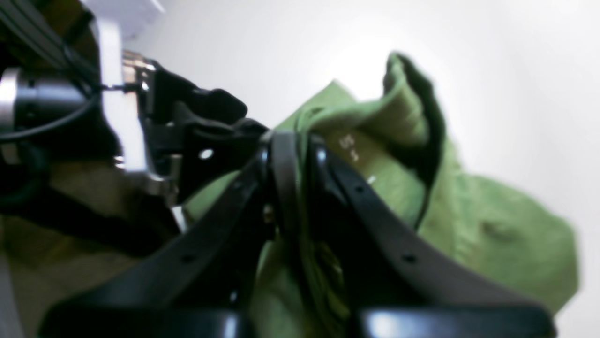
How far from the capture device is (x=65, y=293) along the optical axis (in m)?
1.11

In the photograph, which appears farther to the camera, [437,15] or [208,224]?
[437,15]

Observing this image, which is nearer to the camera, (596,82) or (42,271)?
(596,82)

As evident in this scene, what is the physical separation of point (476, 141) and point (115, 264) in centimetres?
141.0

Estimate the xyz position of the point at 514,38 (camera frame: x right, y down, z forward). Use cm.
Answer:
(22.7, -13.9, 27.0)

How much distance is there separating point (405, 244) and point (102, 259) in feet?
4.85

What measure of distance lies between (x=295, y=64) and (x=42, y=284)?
157.4 centimetres

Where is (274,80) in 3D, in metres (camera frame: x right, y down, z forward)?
(-0.028, -0.097, 0.279)

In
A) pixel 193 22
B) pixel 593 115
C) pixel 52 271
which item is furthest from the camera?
pixel 52 271

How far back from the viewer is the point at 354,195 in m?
0.08

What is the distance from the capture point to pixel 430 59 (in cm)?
27.1

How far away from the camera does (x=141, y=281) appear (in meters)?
0.05

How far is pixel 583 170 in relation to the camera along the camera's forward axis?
215mm

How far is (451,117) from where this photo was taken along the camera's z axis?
0.801 ft

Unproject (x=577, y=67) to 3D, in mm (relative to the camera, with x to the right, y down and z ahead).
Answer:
(276, -102, 251)

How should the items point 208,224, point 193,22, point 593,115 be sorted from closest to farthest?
point 208,224
point 593,115
point 193,22

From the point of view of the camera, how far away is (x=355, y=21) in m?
0.30

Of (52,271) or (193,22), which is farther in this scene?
(52,271)

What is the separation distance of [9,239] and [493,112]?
1905 mm

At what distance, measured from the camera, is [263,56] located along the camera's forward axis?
0.29 m

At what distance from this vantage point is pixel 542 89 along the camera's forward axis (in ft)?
0.81

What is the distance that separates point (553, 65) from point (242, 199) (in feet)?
1.12

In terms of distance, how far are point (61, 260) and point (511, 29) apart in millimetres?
1701
